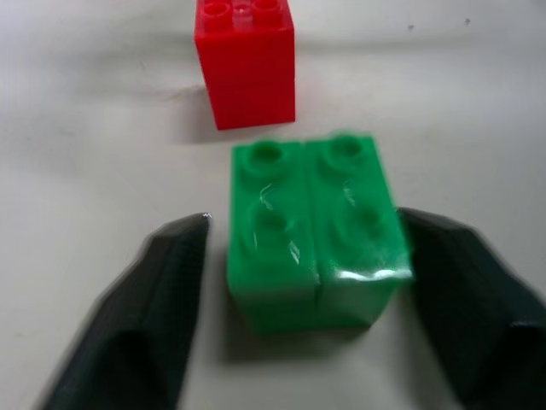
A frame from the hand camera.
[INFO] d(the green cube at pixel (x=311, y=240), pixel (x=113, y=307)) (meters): 0.04
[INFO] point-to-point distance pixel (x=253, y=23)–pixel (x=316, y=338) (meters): 0.09
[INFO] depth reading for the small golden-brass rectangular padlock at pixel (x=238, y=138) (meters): No small golden-brass rectangular padlock visible
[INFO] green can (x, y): Can't see any green can
